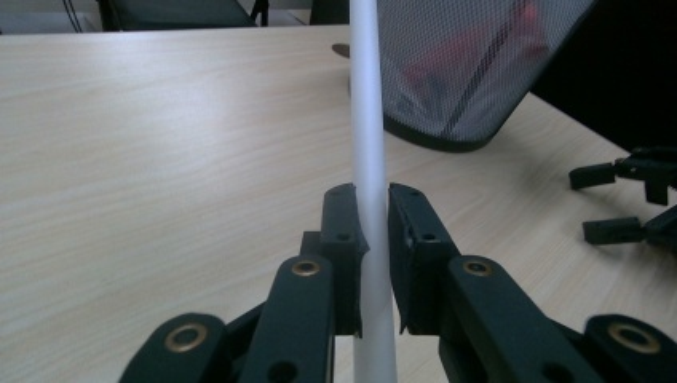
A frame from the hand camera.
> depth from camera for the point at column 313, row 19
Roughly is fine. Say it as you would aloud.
one thousand five hundred forty-one millimetres
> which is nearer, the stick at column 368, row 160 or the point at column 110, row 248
the stick at column 368, row 160
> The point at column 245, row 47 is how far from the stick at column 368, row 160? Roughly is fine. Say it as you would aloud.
three hundred seventy-nine millimetres
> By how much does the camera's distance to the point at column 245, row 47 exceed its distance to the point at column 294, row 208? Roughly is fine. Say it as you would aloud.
one hundred sixty-three millimetres
